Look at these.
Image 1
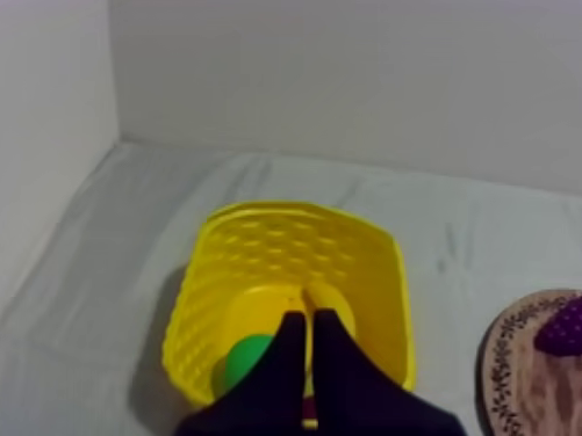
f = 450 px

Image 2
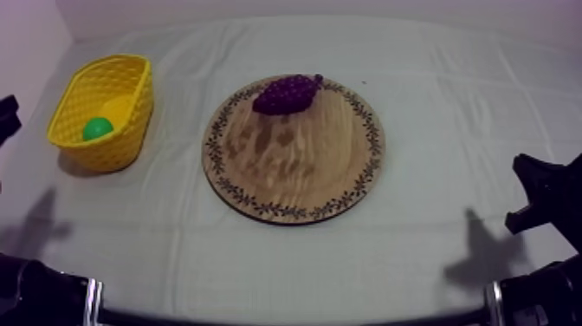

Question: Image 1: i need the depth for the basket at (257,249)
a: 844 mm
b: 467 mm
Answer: b: 467 mm

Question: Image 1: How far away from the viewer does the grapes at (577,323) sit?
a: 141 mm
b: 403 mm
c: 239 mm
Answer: b: 403 mm

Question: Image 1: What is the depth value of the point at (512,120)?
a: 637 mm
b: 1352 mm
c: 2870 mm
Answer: a: 637 mm

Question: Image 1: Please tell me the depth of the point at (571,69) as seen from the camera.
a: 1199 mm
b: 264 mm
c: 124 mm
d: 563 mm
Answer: d: 563 mm

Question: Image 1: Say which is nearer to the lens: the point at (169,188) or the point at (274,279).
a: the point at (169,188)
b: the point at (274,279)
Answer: b: the point at (274,279)

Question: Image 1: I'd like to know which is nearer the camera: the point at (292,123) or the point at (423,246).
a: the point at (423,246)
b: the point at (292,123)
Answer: a: the point at (423,246)

